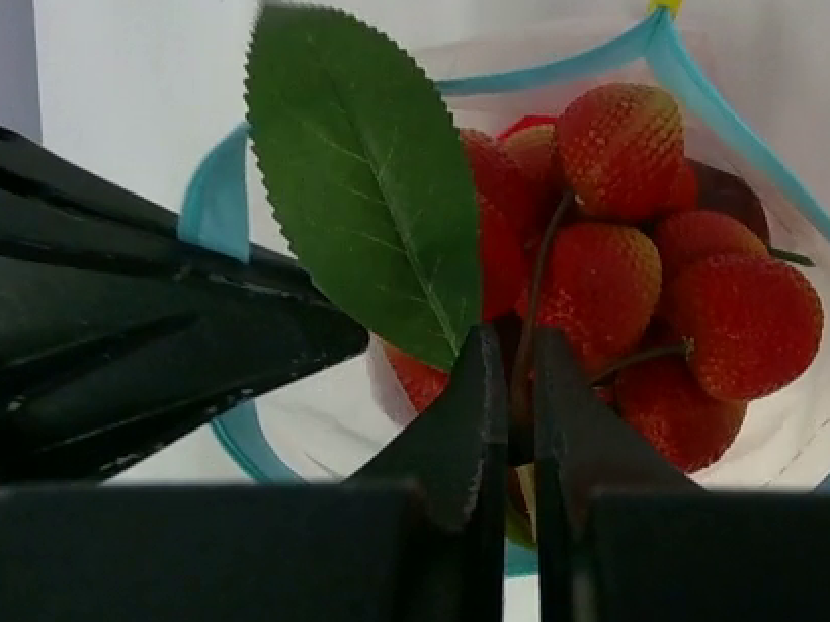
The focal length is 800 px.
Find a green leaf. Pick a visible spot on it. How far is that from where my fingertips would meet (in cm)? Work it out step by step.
Where the fingertips would meet: pixel (522, 347), depth ≈ 14.9 cm
Green leaf: pixel (365, 165), depth ≈ 15.9 cm
Ahead = object depth − fingertip depth = 15.9 − 14.9 = 1.0 cm
Right of the fingertips ≈ -3.2 cm
Down from the fingertips ≈ -3.5 cm
Straight-line distance = √(ahead² + right² + down²) = √(1.0² + (-3.2)² + (-3.5)²) = 4.8 cm
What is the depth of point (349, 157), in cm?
15.9
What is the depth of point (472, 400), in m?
0.105
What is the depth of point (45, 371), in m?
0.147
